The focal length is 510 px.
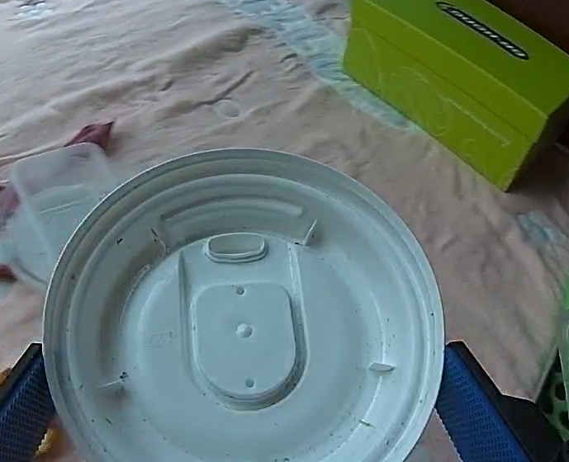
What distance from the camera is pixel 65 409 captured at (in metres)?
0.100

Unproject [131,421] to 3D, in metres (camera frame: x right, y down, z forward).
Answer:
(-0.034, 0.044, 0.106)

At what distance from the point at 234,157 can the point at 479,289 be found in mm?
255

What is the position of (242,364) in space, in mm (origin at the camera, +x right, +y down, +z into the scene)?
(-9, 31, 115)

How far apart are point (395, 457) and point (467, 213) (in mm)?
310

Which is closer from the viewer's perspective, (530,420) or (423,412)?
(530,420)

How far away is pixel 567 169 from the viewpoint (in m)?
0.456

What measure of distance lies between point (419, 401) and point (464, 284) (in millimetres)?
243

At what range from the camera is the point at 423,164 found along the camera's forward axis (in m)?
0.412

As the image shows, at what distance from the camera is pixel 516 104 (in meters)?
0.363

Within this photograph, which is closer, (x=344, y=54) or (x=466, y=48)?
(x=466, y=48)

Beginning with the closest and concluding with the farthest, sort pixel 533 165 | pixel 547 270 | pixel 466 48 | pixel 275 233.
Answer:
pixel 275 233
pixel 547 270
pixel 466 48
pixel 533 165

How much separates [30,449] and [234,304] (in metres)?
0.060

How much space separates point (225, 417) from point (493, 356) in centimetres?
23.9

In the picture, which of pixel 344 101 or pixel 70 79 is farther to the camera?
pixel 344 101

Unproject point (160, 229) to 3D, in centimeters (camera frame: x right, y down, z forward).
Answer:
(-3.2, 0.0, 12.7)

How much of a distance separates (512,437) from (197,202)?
9.3 centimetres

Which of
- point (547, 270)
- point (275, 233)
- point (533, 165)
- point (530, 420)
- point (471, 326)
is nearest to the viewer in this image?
point (530, 420)

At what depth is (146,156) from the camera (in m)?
0.355

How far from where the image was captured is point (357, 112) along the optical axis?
0.447m

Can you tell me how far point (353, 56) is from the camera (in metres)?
0.472

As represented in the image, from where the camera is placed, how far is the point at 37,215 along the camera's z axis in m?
0.277

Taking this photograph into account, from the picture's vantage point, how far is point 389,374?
116 mm
